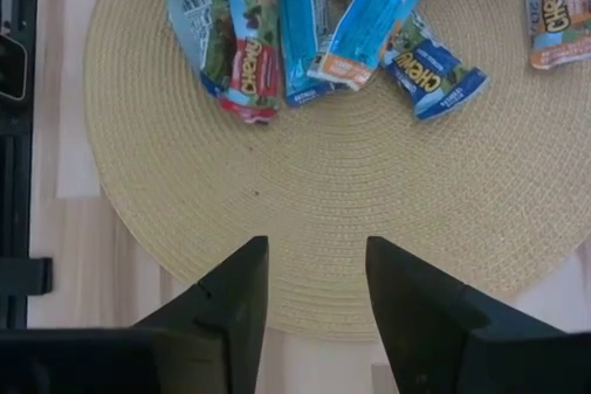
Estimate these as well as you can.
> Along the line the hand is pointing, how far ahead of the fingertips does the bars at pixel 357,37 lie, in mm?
132mm more.
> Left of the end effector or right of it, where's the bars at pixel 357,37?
Right, I think.
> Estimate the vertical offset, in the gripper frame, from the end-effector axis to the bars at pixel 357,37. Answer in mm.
It's 59mm up.
